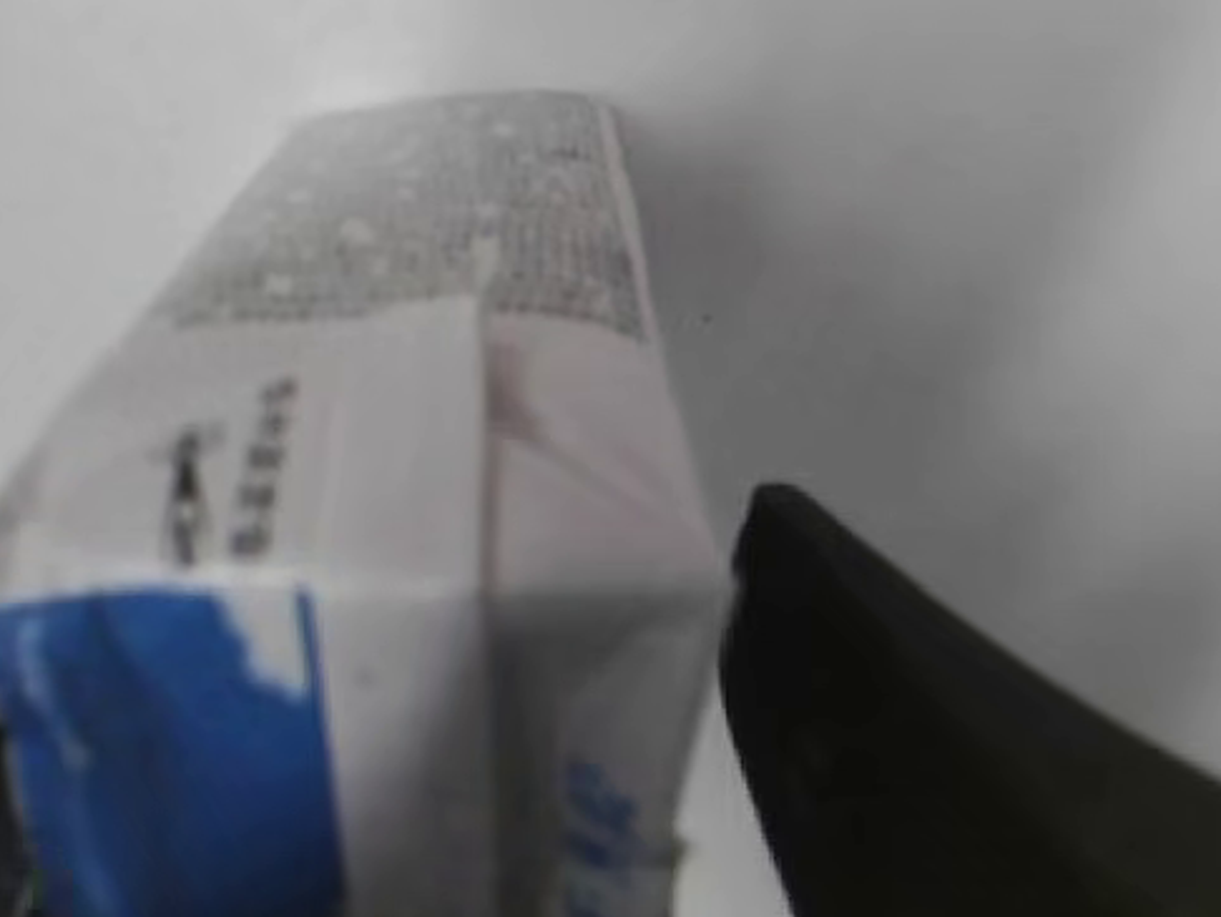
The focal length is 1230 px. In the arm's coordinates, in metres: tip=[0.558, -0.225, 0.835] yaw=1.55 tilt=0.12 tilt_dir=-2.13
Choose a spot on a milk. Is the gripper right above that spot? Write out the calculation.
Milk: pixel (461, 538)
Going straight down, the gripper lands at: (456, 410)
Gap right in the image ≈ 0.006 m
Gap up in the image ≈ 0.038 m (measured in the arm's xy plane; from this camera angle, the point appears below the landing spot)
Image right, in the arm's axes = (cos(yaw), sin(yaw)) = (cos(1.55), sin(1.55)) = (0.021, 1.000)
Image up, in the arm's axes = (-sin(yaw), cos(yaw)) = (-1.000, 0.021)
Move = gap right · image right + gap up · image up = 0.006 · (0.021, 1.000) + 0.038 · (-1.000, 0.021) = (-0.038, 0.007) m
Goal = tip + move = (0.558, -0.225) + (-0.038, 0.007) = (0.520, -0.218) m
Length of the move = √((-0.038)² + 0.007²) = 0.039 m
Lined up (within 0.02 m)? 0.039 ≥ 0.02, so no
